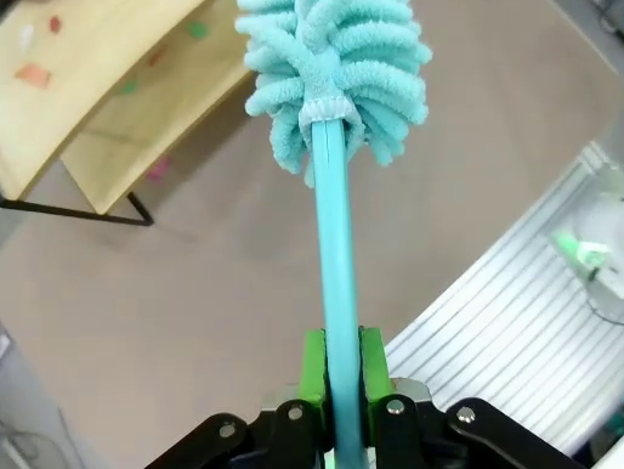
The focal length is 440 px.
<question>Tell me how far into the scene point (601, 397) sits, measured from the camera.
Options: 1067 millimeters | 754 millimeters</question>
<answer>754 millimeters</answer>
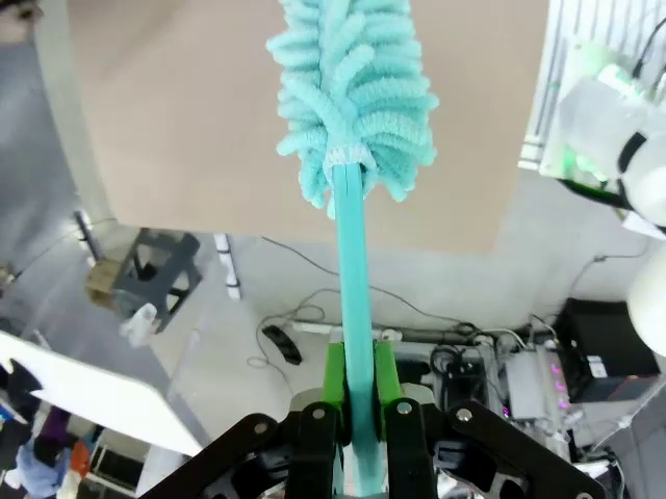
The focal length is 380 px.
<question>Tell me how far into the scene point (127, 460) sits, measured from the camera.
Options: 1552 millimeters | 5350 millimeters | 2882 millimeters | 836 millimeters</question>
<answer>5350 millimeters</answer>
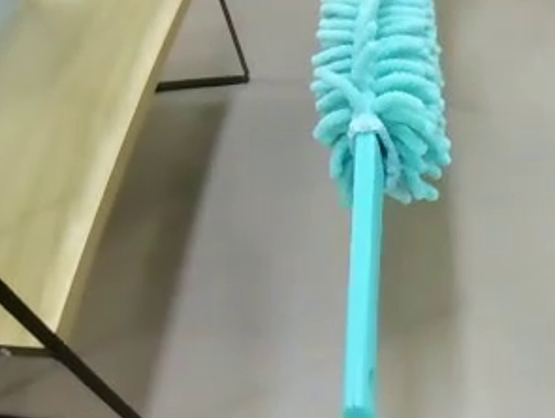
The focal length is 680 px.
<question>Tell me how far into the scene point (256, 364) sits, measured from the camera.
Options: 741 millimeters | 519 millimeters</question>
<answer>519 millimeters</answer>
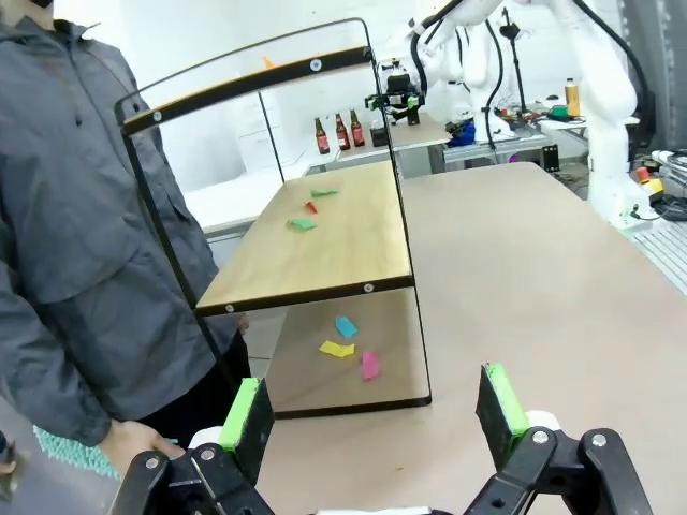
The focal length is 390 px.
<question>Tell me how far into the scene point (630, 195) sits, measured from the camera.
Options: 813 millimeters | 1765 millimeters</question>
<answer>813 millimeters</answer>
